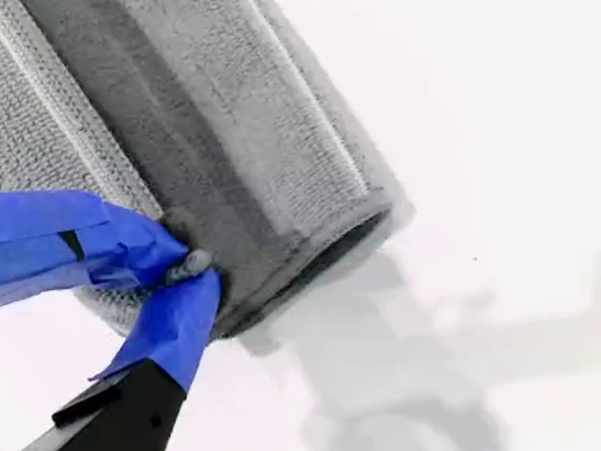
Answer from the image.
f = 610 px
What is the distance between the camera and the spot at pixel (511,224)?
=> 16.9 cm
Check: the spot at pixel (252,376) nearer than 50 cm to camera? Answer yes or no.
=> yes
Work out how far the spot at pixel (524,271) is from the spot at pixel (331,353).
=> 6.2 cm
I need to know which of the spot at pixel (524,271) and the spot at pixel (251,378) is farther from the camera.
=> the spot at pixel (251,378)
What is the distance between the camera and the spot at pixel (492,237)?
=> 17.2 cm
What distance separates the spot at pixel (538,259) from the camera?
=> 16.8 cm
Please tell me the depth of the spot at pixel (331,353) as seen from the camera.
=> 19.5 cm
